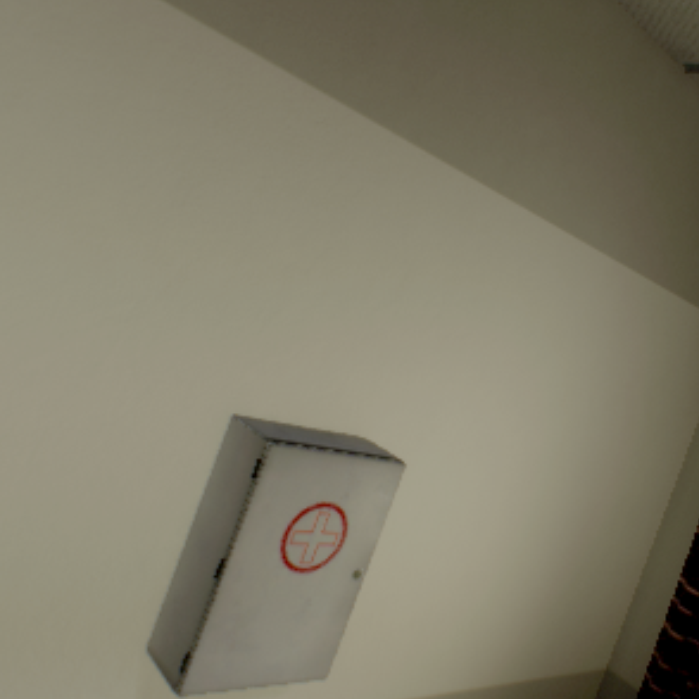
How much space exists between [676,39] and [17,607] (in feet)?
7.56

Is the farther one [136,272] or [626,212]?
[626,212]

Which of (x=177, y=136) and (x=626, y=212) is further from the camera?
(x=626, y=212)

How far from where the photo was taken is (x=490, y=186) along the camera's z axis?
2104mm

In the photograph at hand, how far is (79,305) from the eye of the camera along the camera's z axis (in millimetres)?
1633

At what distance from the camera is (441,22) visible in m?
1.87

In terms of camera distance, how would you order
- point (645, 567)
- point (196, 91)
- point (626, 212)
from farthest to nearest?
point (645, 567)
point (626, 212)
point (196, 91)

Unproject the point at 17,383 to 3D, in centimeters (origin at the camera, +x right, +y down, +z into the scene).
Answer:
(-61, 6, 162)

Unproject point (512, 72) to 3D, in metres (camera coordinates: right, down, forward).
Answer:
(0.45, -0.76, 2.03)

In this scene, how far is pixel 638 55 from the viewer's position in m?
2.28

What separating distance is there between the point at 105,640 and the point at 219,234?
37.4 inches

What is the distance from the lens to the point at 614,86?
226 cm

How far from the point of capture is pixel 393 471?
6.32 ft

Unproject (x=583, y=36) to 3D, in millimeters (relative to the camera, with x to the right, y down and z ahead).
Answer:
(693, -924, 2136)

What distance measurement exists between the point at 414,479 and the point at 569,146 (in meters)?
1.11

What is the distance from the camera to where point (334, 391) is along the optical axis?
2.01 meters

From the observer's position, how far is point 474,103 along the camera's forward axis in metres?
2.00

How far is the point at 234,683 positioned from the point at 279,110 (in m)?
1.30

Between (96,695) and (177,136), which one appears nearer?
(177,136)

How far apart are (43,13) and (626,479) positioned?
244 cm

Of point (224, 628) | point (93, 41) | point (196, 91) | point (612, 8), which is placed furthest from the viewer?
point (612, 8)

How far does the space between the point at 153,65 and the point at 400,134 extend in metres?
0.60

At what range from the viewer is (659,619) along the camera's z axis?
306 cm
